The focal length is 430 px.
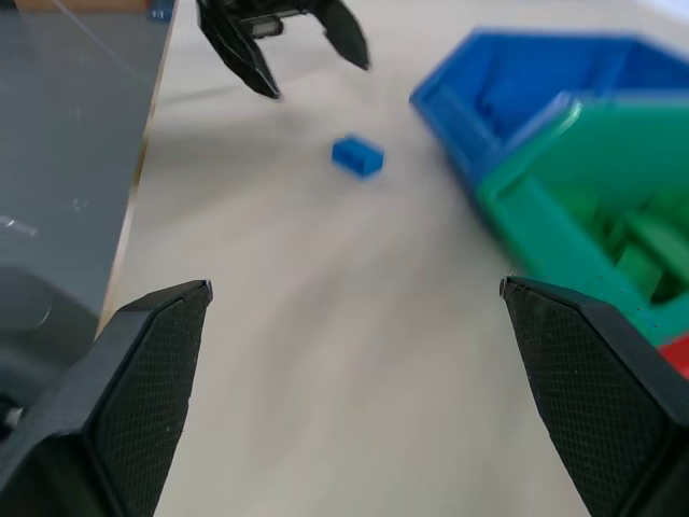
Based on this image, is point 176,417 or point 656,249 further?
point 656,249

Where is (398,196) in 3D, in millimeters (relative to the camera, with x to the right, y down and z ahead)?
(40, -40, 284)

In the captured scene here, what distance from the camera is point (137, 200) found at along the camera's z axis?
0.856 feet

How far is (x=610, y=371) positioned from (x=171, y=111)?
359mm

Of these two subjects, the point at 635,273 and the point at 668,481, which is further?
the point at 635,273

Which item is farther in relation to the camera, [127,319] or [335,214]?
[335,214]

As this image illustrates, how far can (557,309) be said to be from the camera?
3.11 inches

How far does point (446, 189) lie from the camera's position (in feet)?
0.957

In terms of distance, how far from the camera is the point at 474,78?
0.308 metres

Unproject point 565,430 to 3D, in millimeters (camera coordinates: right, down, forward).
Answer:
(40, 31, 75)

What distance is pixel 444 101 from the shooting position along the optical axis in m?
0.289

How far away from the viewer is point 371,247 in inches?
9.70

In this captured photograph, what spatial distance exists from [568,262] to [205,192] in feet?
0.693

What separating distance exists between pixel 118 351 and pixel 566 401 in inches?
2.96

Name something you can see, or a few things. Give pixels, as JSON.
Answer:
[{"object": "red bin", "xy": [672, 355]}]

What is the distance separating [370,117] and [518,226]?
0.617 ft

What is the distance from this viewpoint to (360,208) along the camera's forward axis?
0.273 m

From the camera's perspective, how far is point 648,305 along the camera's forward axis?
162mm
